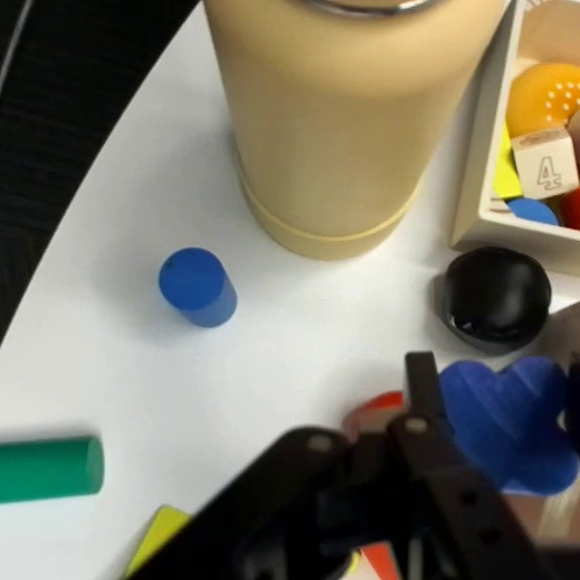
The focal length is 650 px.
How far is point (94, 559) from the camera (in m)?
0.335
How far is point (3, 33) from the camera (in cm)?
110.4
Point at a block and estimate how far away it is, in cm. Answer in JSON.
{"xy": [543, 148], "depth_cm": 34.8}
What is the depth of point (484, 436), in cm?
16.9
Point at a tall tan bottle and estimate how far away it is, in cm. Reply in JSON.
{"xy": [346, 69], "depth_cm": 17.3}
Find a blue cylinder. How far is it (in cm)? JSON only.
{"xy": [196, 287], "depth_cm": 29.1}
